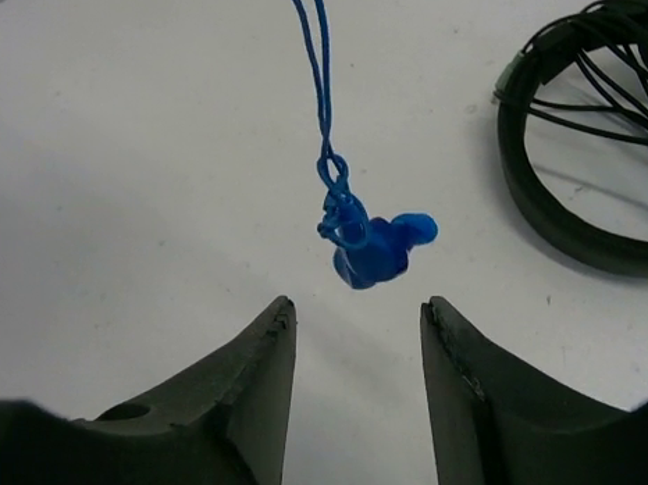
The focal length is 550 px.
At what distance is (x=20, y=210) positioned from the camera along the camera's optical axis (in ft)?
1.238

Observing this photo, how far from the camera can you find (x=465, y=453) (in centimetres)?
8.1

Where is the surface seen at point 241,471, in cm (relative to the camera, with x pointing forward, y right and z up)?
(8.0, -1.2, -3.3)

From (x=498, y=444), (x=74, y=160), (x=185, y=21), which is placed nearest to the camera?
(x=498, y=444)

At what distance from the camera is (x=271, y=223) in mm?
328

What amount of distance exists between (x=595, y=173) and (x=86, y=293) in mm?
301

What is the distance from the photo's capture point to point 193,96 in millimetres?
405

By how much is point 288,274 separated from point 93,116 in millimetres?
219

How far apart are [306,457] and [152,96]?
0.951 ft

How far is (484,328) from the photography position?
0.266 metres

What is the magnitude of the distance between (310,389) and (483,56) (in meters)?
0.253

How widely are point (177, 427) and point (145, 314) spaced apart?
0.860 feet

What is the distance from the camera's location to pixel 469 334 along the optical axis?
0.110m

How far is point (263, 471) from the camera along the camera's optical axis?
0.096 m

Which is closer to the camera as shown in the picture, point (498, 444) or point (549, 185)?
point (498, 444)

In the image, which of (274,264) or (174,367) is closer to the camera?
(174,367)

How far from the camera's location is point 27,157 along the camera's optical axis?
1.328 ft

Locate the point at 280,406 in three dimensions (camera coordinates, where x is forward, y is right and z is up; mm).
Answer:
(116, -9, -34)

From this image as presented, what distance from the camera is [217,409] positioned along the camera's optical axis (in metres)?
0.075

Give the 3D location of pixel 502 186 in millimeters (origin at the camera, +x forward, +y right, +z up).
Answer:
(308, 103, 32)

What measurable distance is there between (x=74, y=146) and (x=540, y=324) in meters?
0.335

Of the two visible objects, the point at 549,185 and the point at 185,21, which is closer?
the point at 549,185

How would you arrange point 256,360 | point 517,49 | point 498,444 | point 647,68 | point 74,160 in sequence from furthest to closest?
1. point 74,160
2. point 517,49
3. point 647,68
4. point 256,360
5. point 498,444
